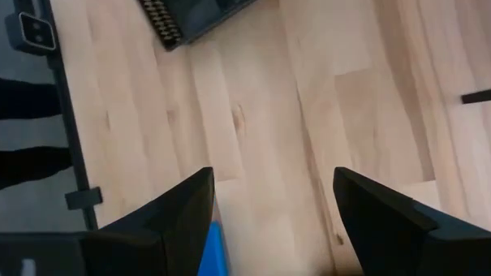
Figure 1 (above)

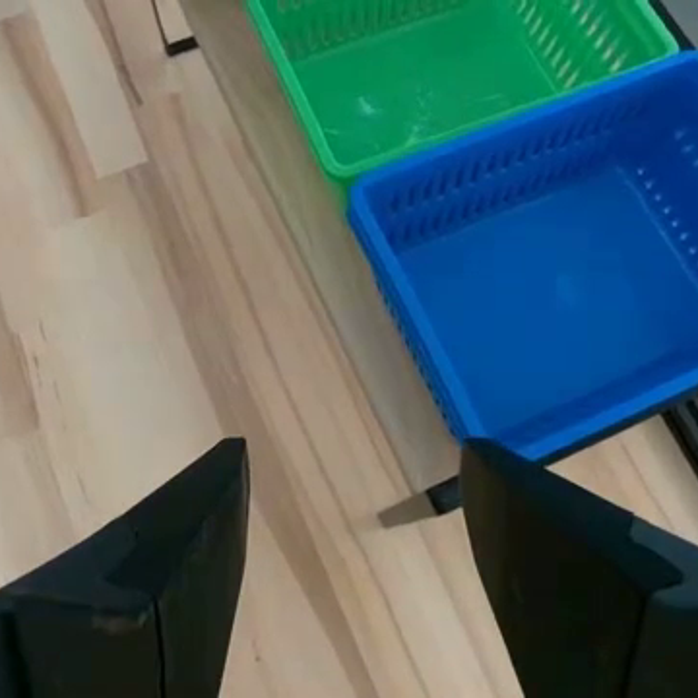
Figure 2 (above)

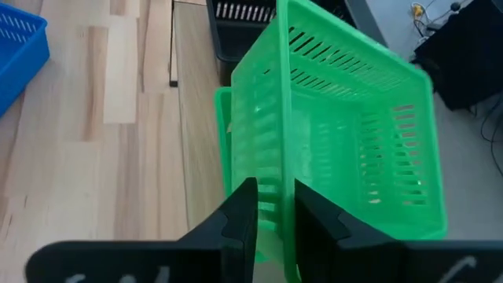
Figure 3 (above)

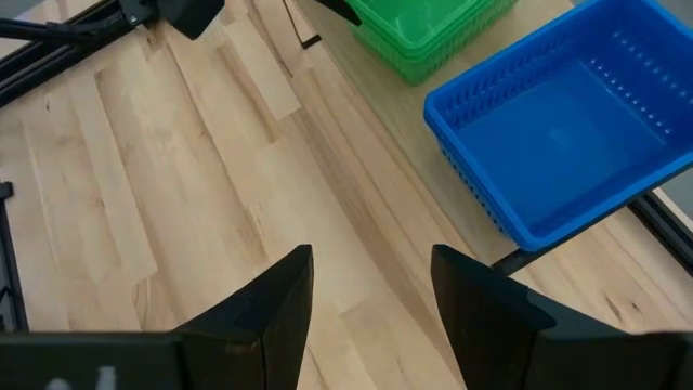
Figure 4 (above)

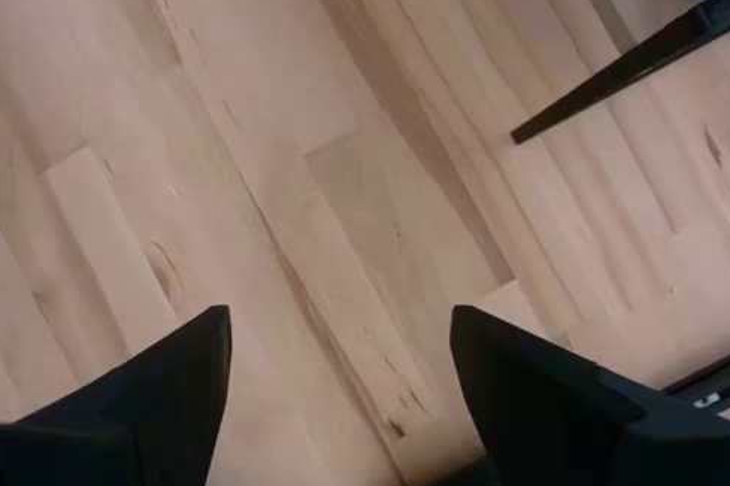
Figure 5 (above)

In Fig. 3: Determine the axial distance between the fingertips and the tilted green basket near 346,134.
Approximately 111 millimetres

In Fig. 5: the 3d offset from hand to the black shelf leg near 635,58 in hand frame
Right by 134 millimetres, up by 56 millimetres, forward by 128 millimetres

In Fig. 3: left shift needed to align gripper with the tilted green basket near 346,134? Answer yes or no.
No

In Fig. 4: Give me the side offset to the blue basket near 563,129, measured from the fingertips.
Right by 152 millimetres

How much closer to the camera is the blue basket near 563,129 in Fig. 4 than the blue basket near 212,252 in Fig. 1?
82 millimetres

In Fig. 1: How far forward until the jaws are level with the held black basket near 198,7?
Approximately 301 millimetres

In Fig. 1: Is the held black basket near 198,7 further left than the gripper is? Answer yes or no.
Yes

